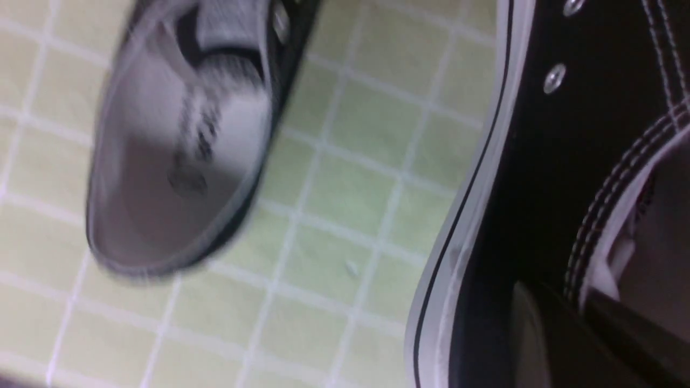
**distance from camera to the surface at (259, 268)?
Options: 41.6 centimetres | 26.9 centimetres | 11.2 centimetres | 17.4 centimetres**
26.9 centimetres

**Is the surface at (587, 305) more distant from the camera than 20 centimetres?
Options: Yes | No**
No

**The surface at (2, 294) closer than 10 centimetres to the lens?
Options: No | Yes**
No

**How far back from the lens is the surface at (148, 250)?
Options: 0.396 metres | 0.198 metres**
0.198 metres

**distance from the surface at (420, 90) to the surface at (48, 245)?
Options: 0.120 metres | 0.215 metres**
0.215 metres

